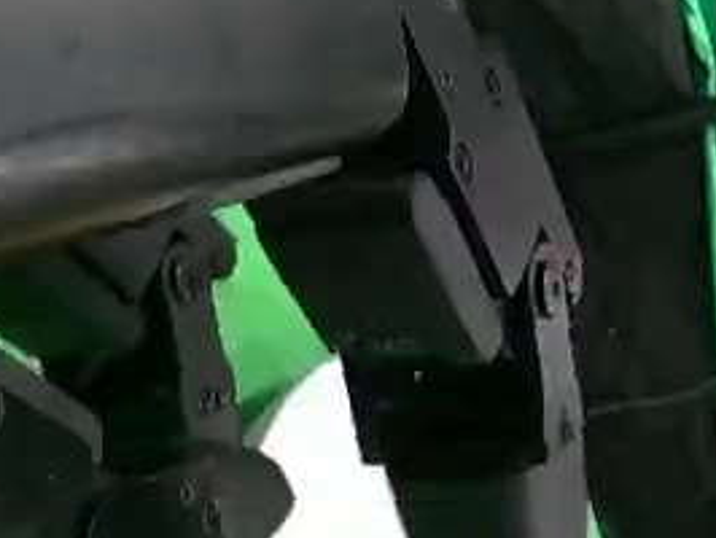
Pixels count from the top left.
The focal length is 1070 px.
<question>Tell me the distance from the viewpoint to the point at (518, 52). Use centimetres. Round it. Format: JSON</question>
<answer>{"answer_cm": 89}</answer>
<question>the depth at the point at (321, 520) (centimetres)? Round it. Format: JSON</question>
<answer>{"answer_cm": 31}</answer>
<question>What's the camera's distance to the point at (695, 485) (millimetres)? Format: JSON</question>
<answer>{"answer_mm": 917}</answer>
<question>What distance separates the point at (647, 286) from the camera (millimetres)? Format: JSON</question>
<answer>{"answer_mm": 884}</answer>
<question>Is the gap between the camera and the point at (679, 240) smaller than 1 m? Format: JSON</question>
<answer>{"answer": true}</answer>
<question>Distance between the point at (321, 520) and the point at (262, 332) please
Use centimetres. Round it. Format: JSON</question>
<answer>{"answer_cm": 6}</answer>
